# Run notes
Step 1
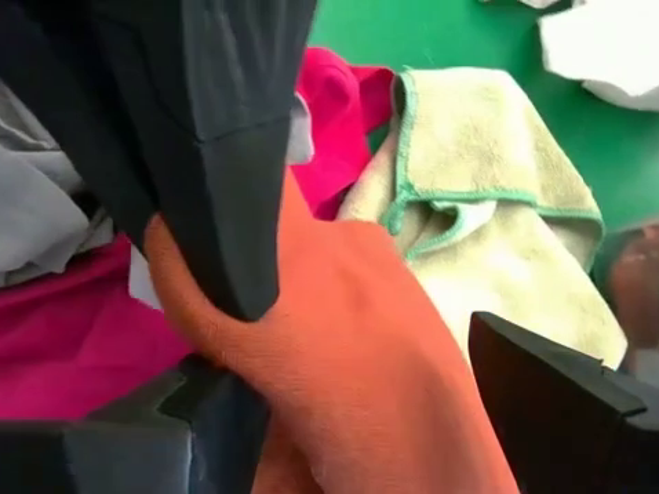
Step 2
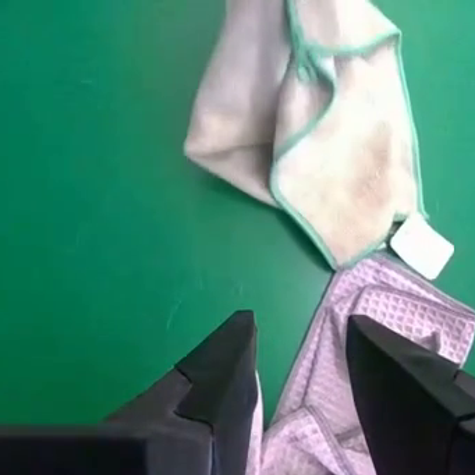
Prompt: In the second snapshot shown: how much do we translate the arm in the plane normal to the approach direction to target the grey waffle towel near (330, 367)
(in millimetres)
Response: 43 millimeters to the right, then 137 millimeters down

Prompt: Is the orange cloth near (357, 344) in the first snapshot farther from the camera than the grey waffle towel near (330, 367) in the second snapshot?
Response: no

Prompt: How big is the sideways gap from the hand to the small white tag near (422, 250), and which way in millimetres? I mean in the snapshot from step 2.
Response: 118 millimeters to the right

